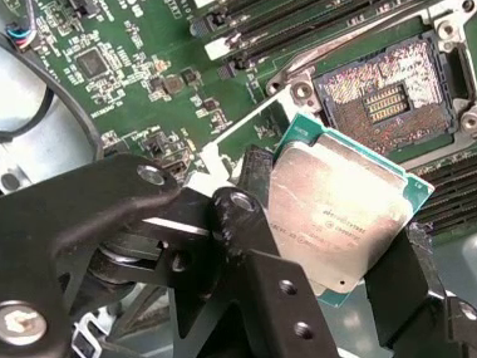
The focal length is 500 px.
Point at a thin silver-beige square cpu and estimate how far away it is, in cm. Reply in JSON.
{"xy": [342, 207], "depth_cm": 14.2}
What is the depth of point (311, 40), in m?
0.23
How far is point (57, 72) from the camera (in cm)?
23.2
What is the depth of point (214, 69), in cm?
23.3
